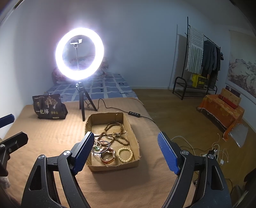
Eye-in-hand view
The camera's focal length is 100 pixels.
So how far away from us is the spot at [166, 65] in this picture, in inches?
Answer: Around 70.4 in.
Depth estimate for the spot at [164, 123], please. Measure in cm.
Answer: The camera is 105.3 cm from the spot at [164, 123].
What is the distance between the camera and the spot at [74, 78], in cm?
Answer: About 43.6 cm from the camera.
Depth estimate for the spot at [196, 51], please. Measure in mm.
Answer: 1307 mm or so.
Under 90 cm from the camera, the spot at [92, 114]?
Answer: yes
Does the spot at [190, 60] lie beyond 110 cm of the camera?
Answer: yes
